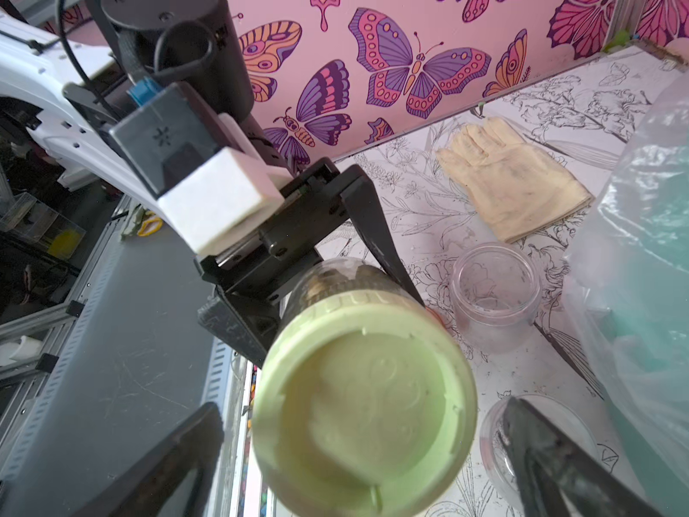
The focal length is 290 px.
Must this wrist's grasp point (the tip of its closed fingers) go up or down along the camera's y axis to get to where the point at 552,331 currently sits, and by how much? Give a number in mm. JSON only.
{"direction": "down", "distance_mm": 28}

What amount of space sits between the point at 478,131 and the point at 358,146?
295 mm

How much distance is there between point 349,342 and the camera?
0.094 metres

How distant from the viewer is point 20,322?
2.405 feet

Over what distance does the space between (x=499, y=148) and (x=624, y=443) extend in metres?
0.400

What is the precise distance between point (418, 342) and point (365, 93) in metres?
0.634

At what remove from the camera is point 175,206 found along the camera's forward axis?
97mm

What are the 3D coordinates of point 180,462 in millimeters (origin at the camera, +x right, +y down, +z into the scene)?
(-42, 49, 80)

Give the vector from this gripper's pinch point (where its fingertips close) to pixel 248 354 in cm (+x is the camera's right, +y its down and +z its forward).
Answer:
(-5.9, 0.0, 6.9)

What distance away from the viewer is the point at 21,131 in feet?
1.158

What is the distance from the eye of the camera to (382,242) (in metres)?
0.167

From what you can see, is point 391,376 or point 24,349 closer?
point 391,376

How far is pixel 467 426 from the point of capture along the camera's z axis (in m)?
0.095

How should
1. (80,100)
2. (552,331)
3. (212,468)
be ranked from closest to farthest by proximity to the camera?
(212,468), (80,100), (552,331)

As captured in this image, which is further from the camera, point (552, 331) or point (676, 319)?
point (552, 331)

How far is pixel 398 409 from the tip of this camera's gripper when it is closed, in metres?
0.012

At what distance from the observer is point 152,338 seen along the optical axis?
0.560 m

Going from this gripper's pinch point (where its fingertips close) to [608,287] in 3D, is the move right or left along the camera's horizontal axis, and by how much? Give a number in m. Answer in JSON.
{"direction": "right", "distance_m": 0.128}

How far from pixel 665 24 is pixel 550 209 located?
1.395ft

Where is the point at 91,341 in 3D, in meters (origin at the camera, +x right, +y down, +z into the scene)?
(-0.507, 0.154, 0.622)

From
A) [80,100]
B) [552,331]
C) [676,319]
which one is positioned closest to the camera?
[676,319]

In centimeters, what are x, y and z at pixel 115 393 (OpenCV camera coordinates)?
(-38.5, 21.2, 52.2)

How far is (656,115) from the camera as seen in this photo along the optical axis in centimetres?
11.9

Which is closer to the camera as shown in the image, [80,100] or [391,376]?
[391,376]

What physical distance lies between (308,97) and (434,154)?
292mm

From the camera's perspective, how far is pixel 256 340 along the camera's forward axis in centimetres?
16.3

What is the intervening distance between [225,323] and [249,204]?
88 millimetres
